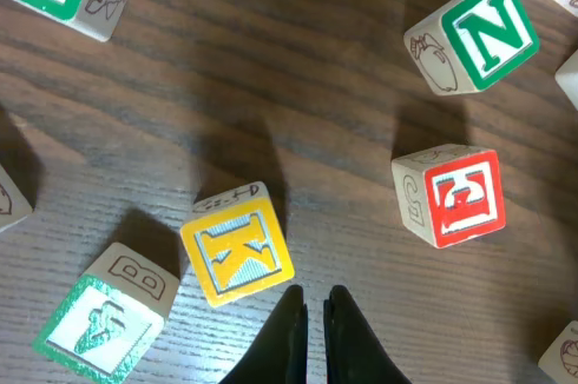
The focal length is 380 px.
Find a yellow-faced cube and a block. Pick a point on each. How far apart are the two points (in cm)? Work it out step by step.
Yellow-faced cube: at (232, 237), depth: about 12.3 cm
Block: at (471, 42), depth: about 12.9 cm
Offset across the image: about 10.2 cm
Depth offset = 12.9 - 12.3 = 0.6 cm
Straight-line distance = sqrt(offset across the image^2 + depth offset^2) = sqrt(10.2^2 + 0.6^2) = 10.2 cm
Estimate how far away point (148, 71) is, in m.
0.139
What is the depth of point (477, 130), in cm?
16.6
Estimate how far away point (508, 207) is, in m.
0.175
